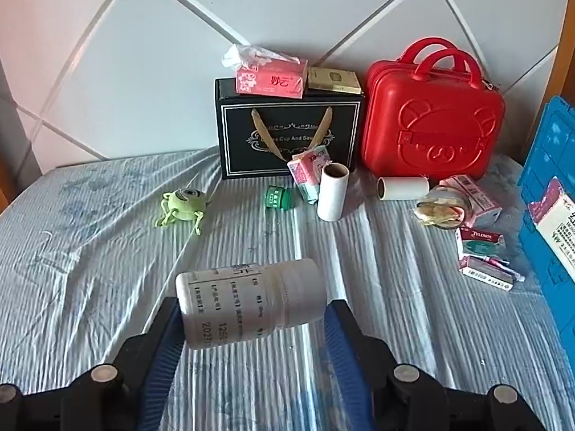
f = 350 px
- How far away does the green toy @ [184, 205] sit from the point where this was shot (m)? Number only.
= 0.598
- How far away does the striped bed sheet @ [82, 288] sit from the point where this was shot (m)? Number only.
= 0.528
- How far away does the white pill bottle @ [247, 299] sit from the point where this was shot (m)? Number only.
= 0.111
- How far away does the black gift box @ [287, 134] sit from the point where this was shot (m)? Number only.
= 0.655
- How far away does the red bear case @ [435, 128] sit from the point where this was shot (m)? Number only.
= 0.585
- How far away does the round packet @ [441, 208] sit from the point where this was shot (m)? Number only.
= 0.585
